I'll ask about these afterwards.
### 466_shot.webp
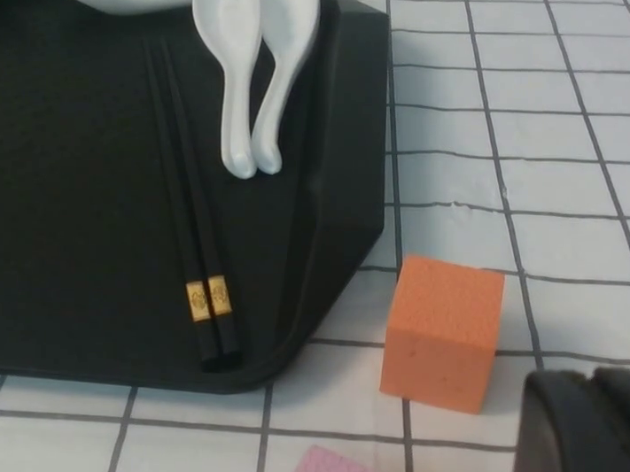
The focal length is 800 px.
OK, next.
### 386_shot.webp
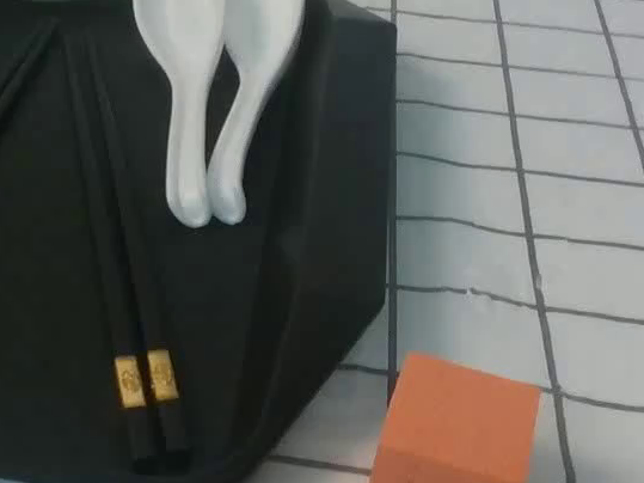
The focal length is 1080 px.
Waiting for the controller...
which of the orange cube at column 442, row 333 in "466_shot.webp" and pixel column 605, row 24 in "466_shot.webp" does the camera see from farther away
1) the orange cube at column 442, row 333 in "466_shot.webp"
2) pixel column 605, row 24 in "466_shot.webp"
2
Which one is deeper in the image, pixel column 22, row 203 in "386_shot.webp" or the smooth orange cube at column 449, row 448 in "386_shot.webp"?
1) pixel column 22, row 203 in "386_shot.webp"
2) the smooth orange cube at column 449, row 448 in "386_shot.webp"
1
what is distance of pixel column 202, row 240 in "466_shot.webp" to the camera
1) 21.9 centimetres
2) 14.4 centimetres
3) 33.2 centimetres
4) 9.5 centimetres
3
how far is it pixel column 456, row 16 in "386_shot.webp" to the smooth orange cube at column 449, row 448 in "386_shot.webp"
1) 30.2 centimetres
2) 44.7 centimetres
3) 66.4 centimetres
1
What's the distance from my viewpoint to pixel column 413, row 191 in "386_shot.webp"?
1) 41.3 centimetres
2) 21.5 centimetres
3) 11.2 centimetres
1
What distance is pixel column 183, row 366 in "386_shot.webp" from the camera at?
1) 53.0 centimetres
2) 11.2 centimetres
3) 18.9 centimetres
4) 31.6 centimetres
4
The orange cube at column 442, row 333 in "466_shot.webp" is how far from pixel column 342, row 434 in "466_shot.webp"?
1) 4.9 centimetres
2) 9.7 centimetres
1
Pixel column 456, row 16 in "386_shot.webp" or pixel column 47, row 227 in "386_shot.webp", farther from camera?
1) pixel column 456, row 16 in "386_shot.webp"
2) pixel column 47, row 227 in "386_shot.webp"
1
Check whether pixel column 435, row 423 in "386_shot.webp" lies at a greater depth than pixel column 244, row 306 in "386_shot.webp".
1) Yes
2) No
2
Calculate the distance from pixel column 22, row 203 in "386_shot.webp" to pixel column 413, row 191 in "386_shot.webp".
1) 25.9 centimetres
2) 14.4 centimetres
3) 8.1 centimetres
2
